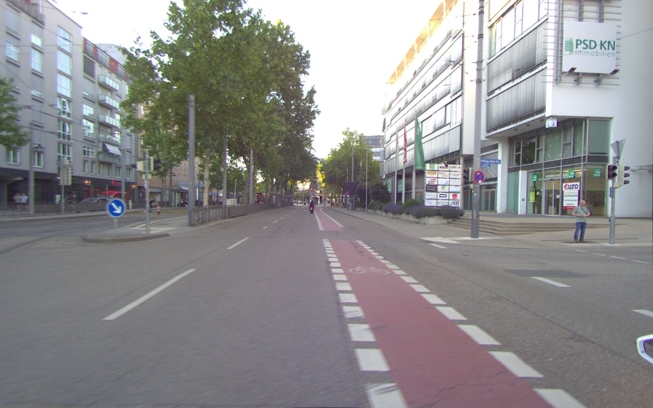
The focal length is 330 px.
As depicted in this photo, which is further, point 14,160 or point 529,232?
point 14,160

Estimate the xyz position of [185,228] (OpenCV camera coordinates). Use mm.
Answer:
(-6386, 953, 14938)

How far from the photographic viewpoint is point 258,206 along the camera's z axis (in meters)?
40.7

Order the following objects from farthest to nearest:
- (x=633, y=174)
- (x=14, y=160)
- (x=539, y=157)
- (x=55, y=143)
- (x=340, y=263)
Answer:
1. (x=55, y=143)
2. (x=14, y=160)
3. (x=539, y=157)
4. (x=633, y=174)
5. (x=340, y=263)

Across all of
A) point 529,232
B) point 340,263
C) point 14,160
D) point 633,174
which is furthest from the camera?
point 14,160

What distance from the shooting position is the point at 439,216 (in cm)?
2347

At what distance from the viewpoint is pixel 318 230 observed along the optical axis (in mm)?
16283

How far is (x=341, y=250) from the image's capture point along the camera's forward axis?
33.3 ft

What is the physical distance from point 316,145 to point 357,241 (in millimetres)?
63479

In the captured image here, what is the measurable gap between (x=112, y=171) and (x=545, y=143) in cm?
5933

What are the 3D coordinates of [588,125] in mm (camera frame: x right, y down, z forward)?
(17218, -5141, 22219)

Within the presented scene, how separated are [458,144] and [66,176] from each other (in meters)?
36.8

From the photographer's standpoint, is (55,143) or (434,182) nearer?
(434,182)

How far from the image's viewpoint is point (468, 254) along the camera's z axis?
10.5 m

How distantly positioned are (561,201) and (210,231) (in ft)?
78.3

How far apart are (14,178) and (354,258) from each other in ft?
149

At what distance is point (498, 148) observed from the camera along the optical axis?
3086 cm

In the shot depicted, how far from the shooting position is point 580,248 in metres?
12.3

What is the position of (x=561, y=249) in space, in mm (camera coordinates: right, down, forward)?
(8232, 1471, 11849)

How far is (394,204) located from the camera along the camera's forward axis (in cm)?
3119

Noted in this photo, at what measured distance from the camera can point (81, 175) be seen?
154 ft

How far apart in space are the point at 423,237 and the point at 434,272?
26.2ft

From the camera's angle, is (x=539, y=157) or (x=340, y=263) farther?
(x=539, y=157)
